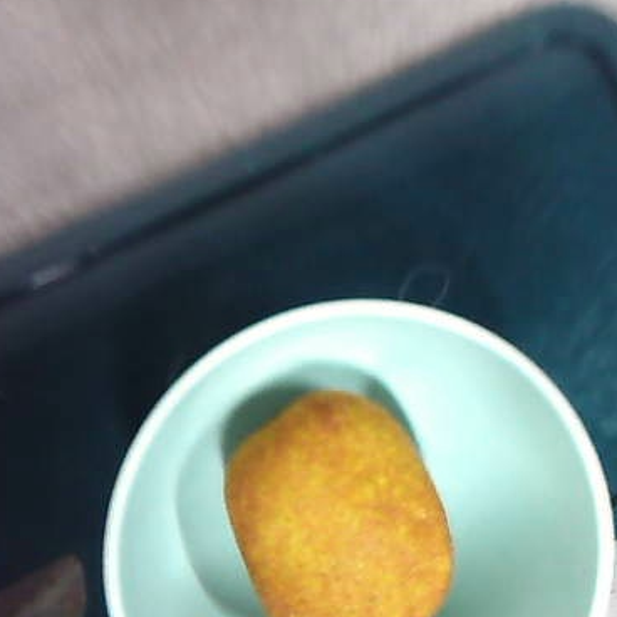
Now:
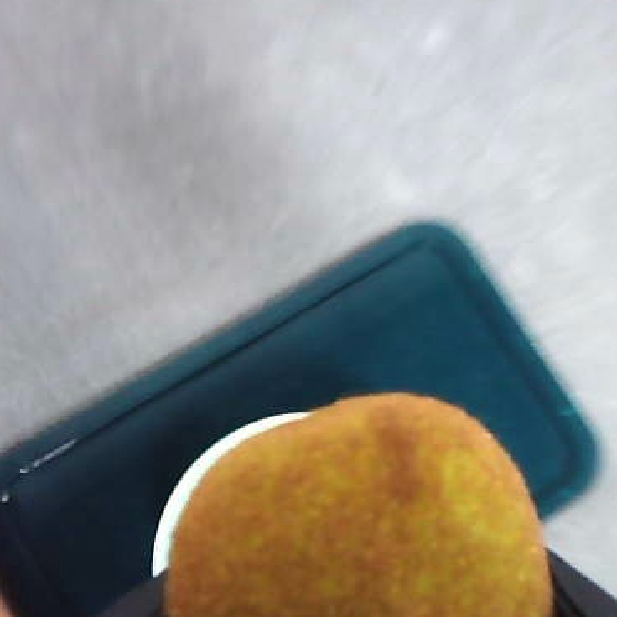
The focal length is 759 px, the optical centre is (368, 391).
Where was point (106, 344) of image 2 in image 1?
[47, 151]
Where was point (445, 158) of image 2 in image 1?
out of view
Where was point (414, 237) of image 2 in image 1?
[552, 27]
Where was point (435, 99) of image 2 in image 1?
out of view
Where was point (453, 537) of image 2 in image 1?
moved
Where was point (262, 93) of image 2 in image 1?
out of view
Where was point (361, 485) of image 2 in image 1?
moved
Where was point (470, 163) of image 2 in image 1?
out of view
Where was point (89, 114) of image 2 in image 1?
out of view
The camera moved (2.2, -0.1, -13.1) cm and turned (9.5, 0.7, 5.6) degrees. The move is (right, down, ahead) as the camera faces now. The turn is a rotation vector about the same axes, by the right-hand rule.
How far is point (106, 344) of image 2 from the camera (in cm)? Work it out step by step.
Same point in image 1: (47, 151)
Lens distortion: small
Without the rotation = (47, 151) rotated by (-9.5, -0.7, -5.6) degrees = (32, 314)
Parallax in x = 32 - 106 = -74 px
Pixels from centre = 32 - 368 = -336 px
Depth = (focal length * move right - pixels from centre * move ahead) / parallax = (759 * 2.2 - (-336) * (-13.1)) / (-74) = (1669.8 - 4401.6) / (-74) = -2731.8 / (-74) = 36.9 cm
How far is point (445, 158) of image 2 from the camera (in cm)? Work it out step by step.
Same point in image 1: out of view, so can't triangulate
Depth ~ 40.9 cm
